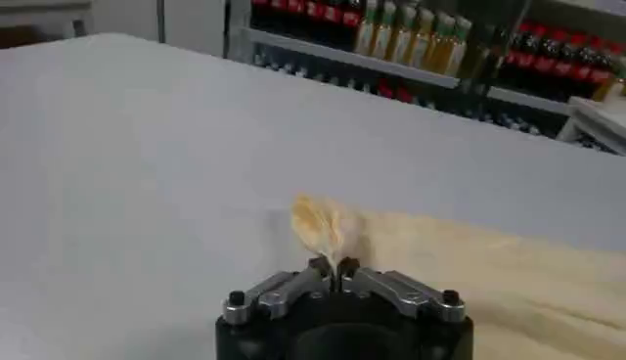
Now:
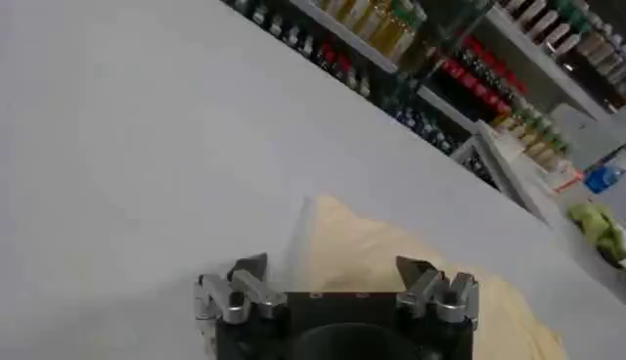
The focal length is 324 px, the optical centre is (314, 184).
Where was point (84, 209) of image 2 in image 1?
[203, 212]
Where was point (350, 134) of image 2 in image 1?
[410, 136]
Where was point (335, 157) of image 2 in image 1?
[397, 155]
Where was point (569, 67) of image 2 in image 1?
out of view
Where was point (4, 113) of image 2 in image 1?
[151, 167]
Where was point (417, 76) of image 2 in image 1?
[481, 80]
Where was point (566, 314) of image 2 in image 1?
out of view
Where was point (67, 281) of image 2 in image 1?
[199, 251]
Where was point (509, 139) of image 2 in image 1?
[622, 105]
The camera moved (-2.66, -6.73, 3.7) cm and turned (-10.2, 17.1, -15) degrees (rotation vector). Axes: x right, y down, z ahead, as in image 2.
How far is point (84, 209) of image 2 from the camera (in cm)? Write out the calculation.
Same point in image 1: (203, 212)
Lens distortion: small
With the camera's turn undone = (203, 212) rotated by (10.2, -17.1, 15) degrees = (82, 105)
Disparity in y = 105 - 209 = -104 px
Pixels from centre = 105 - 184 = -79 px
Depth = (focal length · move down - pixels from centre · move ahead) / disparity = (324 · (-6.73) - (-79) · 3.7) / (-104) = (-2180.52 - (-292.3)) / (-104) = -1888.22 / (-104) = 18.2 cm
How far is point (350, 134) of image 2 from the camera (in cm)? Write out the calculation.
Same point in image 1: (410, 136)
Lens distortion: small
With the camera's turn undone = (410, 136) rotated by (10.2, -17.1, 15) degrees = (330, 93)
Disparity in y = 93 - 134 = -41 px
Pixels from centre = 93 - 184 = -91 px
Depth = (focal length · move down - pixels from centre · move ahead) / disparity = (324 · (-6.73) - (-91) · 3.7) / (-41) = (-2180.52 - (-336.7)) / (-41) = -1843.82 / (-41) = 45.0 cm
